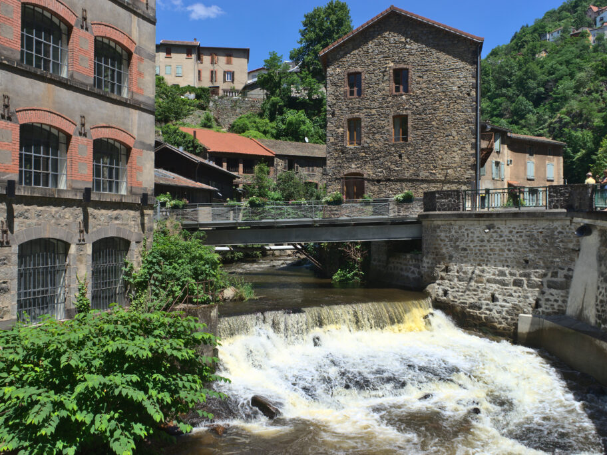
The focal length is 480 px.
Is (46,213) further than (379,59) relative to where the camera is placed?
No

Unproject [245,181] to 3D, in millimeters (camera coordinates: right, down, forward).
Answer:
(-4969, -3891, 41344)

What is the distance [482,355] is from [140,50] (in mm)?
14238

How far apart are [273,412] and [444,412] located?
4.16 m

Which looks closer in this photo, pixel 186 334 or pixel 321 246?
pixel 186 334

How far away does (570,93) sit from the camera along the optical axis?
62.0 meters

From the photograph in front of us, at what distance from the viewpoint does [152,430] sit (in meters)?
8.18

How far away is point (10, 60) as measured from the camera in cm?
1105

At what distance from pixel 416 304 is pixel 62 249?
12138 millimetres

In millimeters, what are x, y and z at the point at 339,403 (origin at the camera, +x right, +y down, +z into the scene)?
(897, 4436, 12211)

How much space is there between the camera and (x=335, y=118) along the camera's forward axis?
94.6ft

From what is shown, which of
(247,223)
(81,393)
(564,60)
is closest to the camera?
(81,393)

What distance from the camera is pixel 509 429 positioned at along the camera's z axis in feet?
36.5

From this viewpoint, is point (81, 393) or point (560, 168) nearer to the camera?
point (81, 393)

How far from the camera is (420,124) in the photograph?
2706 cm

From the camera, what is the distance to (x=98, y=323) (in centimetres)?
887

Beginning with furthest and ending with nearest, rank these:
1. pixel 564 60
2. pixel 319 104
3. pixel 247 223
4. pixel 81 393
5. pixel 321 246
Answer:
pixel 564 60 → pixel 319 104 → pixel 321 246 → pixel 247 223 → pixel 81 393

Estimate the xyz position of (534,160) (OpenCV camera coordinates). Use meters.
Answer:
(17.56, -5.08, 36.78)

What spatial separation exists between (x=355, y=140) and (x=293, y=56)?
3322cm

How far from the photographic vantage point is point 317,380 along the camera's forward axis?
13.0 metres

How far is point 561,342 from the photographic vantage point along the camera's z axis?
15109mm

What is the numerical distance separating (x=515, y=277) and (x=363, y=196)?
475 inches

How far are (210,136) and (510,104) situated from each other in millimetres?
47520
